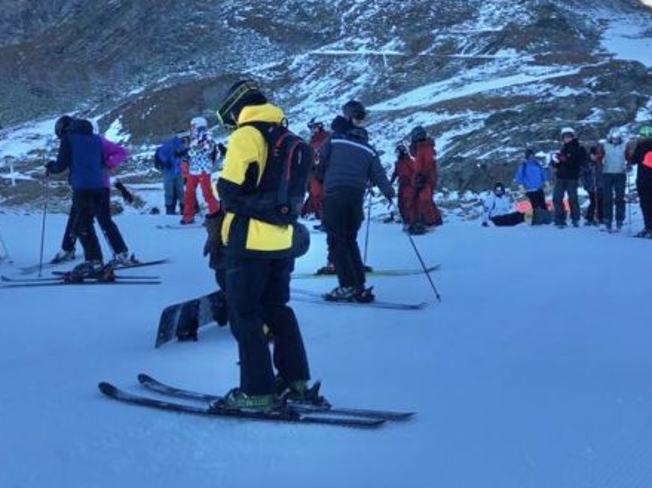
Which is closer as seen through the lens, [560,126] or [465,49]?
[560,126]

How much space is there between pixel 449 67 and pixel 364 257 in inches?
2049

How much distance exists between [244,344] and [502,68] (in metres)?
55.9

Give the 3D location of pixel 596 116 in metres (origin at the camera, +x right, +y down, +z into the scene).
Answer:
(11.13, -5.27, 39.44)

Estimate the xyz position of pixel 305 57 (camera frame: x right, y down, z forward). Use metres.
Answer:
(-1.59, -14.37, 72.43)

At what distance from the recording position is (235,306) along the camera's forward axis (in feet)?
15.7

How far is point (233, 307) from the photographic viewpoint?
4808 millimetres

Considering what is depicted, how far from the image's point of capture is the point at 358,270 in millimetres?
8765

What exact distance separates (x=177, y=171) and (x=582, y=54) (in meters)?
45.6

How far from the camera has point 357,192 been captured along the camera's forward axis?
849cm

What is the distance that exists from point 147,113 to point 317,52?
16.9m

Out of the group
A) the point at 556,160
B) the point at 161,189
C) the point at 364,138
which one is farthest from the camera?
the point at 161,189

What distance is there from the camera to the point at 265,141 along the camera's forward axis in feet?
15.5

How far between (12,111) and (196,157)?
6387 centimetres

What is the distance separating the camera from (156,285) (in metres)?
9.64

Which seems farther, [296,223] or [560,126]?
[560,126]

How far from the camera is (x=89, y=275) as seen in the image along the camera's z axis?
977cm

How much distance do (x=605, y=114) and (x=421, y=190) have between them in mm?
25075

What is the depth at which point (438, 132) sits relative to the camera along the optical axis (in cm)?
4276

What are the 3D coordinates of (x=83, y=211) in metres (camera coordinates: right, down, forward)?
(-2.61, -0.35, 10.16)

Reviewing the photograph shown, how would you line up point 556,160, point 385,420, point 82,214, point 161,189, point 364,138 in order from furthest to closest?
point 161,189, point 556,160, point 82,214, point 364,138, point 385,420

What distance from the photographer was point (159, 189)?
36.7 metres
